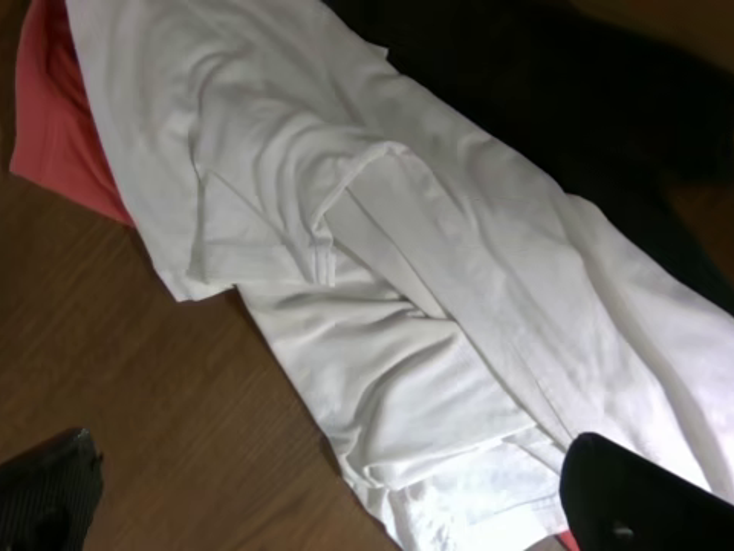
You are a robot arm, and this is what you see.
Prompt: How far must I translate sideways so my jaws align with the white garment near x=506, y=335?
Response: Just about 9.9 cm right.

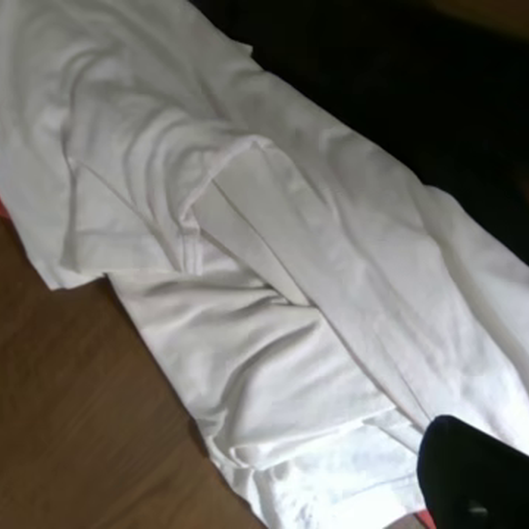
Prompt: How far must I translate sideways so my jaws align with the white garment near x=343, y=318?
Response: Just about 8.4 cm right.

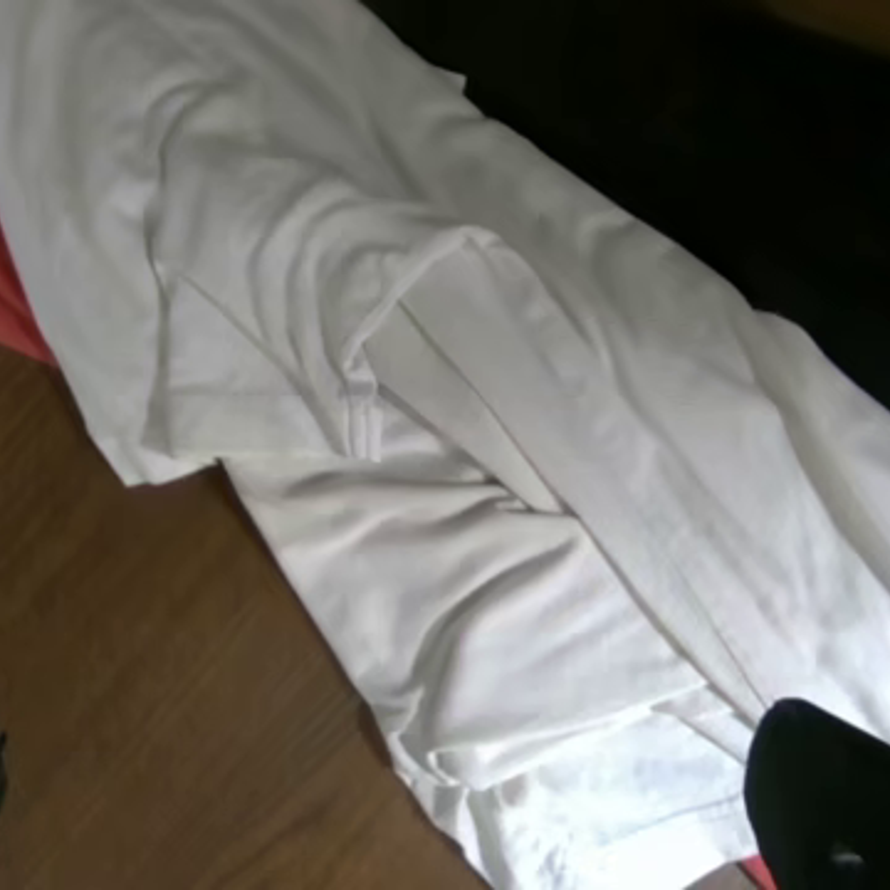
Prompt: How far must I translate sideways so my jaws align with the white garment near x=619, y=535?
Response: Just about 8.4 cm right.

